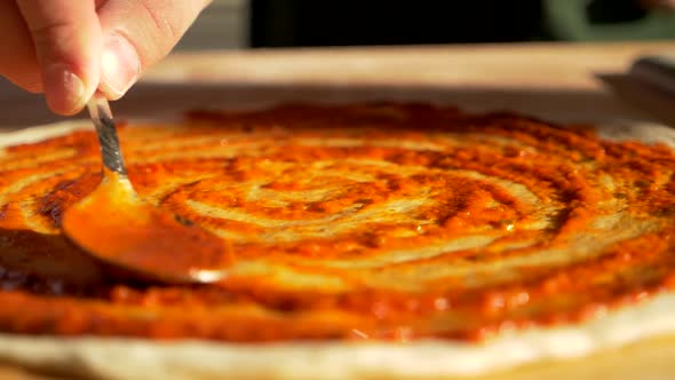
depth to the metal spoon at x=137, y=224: 13.6 inches
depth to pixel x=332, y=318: 12.1 inches
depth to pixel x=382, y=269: 13.3 inches
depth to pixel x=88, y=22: 13.7 inches
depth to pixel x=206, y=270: 12.7 inches
